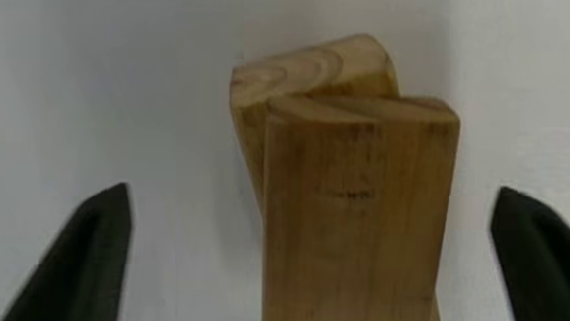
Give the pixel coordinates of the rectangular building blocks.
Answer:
(350,264)

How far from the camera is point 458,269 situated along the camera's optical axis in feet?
0.648

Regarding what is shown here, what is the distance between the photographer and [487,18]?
176 mm

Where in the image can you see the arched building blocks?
(307, 74)

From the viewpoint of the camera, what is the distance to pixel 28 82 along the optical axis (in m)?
0.170

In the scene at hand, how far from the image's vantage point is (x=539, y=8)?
0.580ft

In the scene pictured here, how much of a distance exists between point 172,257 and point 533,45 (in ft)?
0.354

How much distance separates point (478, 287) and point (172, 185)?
9.3cm

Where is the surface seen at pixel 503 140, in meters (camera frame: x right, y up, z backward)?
(0.057, 0.005, -0.187)

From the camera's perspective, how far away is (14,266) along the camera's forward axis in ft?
0.607

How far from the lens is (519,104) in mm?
184

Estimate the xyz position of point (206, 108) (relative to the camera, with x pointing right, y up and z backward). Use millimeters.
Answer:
(-20, 13, -176)

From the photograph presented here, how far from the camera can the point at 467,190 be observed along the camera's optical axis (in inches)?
7.45

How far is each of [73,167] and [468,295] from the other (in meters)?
0.117

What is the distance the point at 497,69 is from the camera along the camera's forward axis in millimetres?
181

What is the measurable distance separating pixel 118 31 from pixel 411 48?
0.235ft
